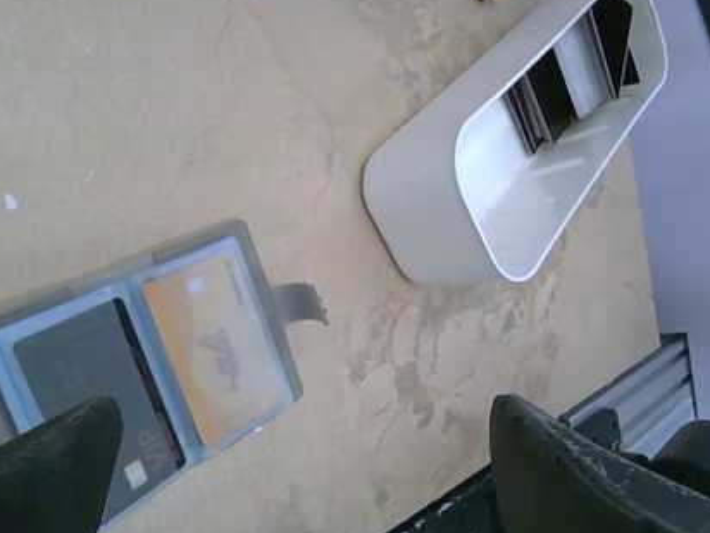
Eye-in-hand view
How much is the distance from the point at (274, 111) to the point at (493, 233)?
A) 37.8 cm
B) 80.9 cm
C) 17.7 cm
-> C
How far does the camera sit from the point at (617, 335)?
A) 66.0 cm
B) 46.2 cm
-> A
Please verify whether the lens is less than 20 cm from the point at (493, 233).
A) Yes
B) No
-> B
